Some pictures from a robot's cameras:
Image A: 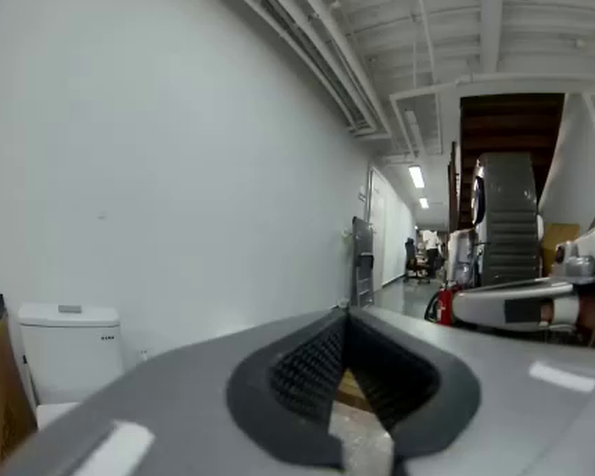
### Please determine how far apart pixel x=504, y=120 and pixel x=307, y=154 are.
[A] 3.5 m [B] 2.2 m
[B]

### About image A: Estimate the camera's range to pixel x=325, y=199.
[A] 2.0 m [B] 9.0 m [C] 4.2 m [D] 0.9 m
[A]

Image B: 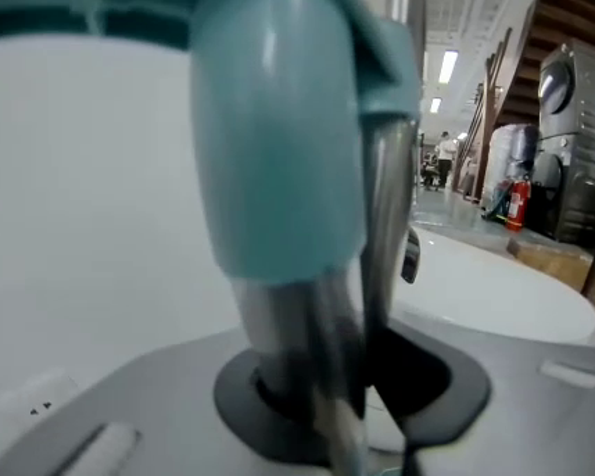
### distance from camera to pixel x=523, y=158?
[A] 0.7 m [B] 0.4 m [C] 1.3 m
[C]

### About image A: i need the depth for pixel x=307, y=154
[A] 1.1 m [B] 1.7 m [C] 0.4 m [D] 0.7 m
[B]

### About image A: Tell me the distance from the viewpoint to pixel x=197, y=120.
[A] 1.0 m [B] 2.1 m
[A]

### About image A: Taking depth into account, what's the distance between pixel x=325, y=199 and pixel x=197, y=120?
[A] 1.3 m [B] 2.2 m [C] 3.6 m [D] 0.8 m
[A]

